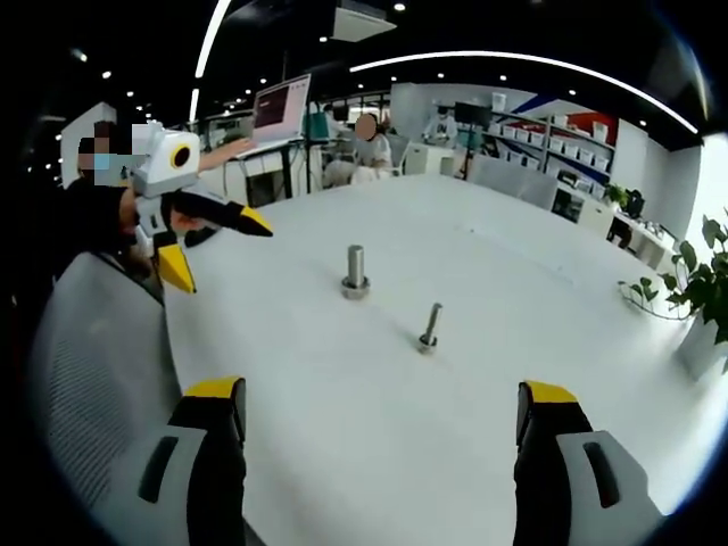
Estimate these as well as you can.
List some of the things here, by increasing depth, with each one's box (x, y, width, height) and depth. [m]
silver metal bolt: [420, 303, 22, 51], 0.231 m
computer monitor: [253, 74, 58, 69], 0.679 m
computer monitor: [455, 102, 36, 25], 2.726 m
white storage bin: [549, 138, 15, 14], 2.888 m
white storage bin: [491, 92, 16, 19], 3.228 m

